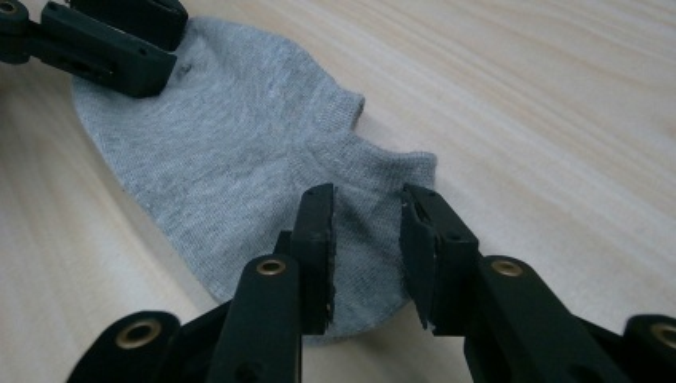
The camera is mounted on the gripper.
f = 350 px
**Question:** dist point (180, 200) to point (380, 117)? Report lengths in centimetres. Digits only.
**Answer:** 8.1

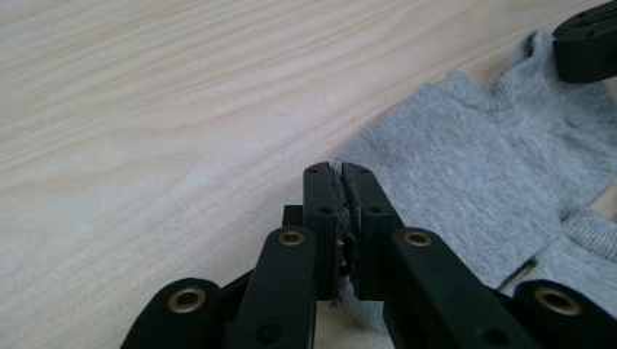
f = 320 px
**Question:** dist point (524, 197) to point (543, 22)? Report lengths in centimetres. Digits only.
**Answer:** 14.2

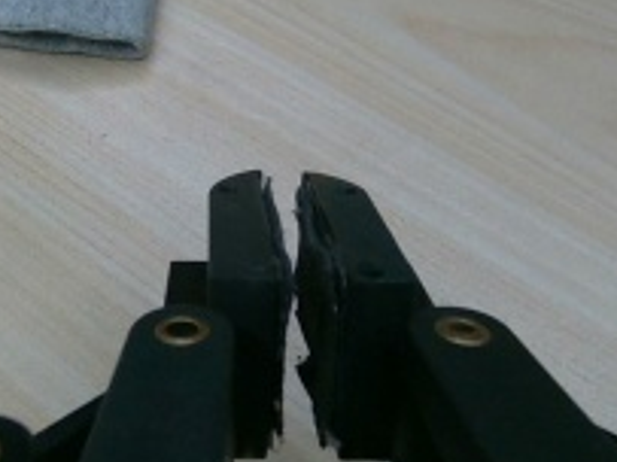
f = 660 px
**Question:** dist point (202, 442) to point (591, 168)? Report lengths in centimetres. Digits only.
**Answer:** 13.6

